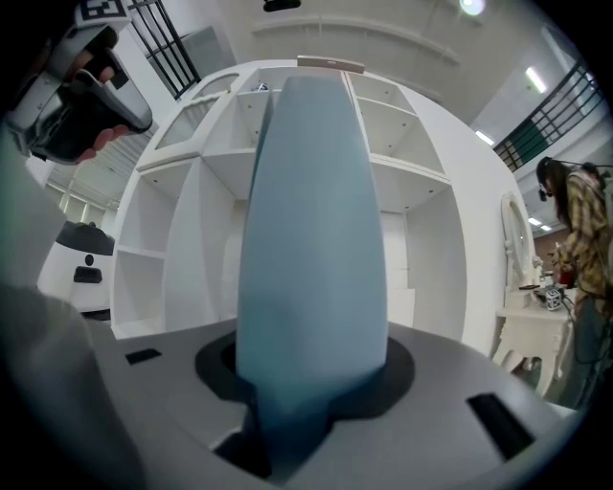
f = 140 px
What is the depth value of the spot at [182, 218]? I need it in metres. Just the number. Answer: 0.258
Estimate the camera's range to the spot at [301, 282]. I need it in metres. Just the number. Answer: 0.052
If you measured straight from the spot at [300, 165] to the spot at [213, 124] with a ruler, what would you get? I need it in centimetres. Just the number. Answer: 45.4
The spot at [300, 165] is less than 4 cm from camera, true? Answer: No
